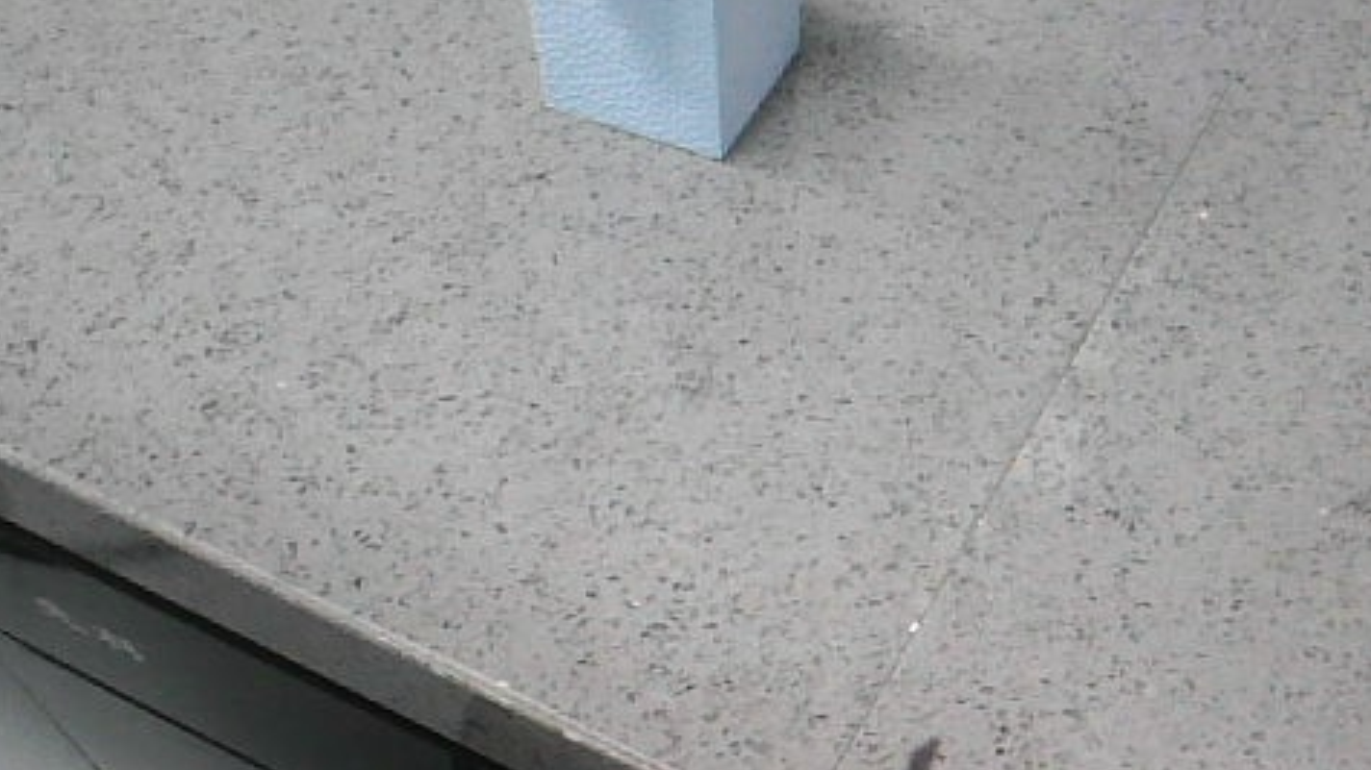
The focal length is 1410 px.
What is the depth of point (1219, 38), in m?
0.458
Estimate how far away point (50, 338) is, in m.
0.370
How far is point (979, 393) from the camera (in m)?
0.369
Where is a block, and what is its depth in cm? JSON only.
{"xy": [671, 62], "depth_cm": 40.0}
